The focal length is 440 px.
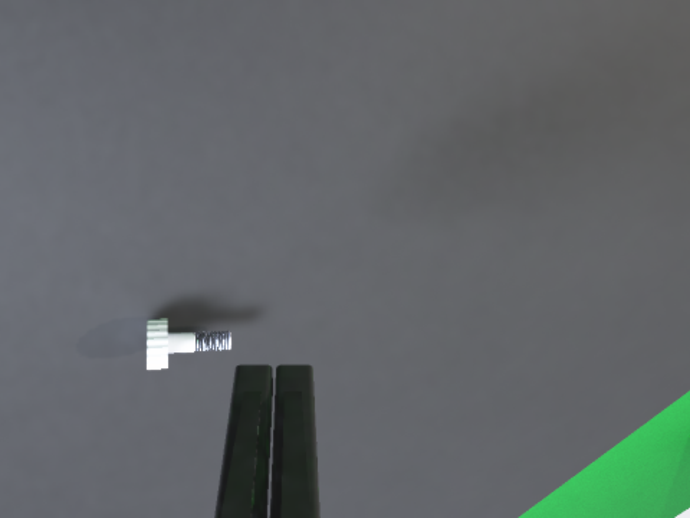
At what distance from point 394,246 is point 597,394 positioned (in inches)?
9.60

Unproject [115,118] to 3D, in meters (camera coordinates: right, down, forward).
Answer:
(-0.069, -0.042, 0.125)

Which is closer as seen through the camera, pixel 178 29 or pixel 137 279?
pixel 178 29

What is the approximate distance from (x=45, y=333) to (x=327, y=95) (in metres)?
0.136

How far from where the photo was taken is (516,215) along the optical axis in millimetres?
205

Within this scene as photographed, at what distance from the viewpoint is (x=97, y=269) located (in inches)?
5.91

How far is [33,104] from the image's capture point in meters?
0.116

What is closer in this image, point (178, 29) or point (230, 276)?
point (178, 29)

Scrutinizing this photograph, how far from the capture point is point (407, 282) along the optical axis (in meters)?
0.207

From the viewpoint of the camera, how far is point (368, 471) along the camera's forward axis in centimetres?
29.9

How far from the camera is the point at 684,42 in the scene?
0.182 metres

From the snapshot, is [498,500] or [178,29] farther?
[498,500]

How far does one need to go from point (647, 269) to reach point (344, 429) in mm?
195

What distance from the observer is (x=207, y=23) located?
0.395 ft

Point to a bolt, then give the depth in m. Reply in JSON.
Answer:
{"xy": [178, 343], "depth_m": 0.166}

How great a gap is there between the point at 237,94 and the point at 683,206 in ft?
0.766

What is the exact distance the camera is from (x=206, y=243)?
0.160 m

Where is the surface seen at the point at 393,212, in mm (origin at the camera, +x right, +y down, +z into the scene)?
(19, -19, 181)
